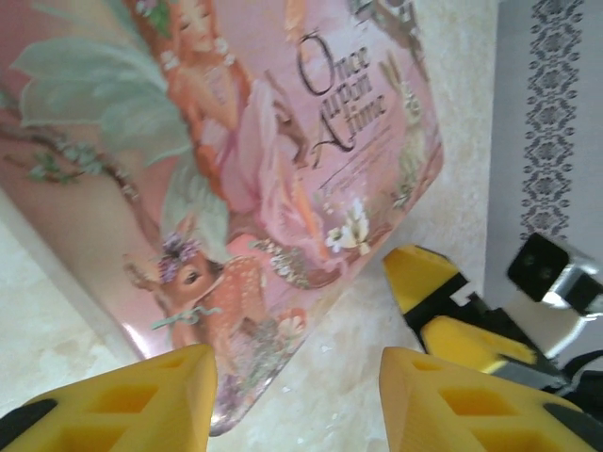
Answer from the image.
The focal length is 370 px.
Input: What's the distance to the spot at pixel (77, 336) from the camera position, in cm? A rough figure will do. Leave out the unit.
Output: 18
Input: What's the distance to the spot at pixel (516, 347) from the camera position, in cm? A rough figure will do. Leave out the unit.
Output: 21
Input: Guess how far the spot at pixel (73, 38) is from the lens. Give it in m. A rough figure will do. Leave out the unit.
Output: 0.10
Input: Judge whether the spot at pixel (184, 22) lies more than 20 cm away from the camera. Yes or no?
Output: No.
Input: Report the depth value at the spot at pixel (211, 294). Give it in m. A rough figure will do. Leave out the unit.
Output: 0.14
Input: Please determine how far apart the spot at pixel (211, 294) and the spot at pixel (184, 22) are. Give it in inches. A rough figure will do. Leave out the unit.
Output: 4
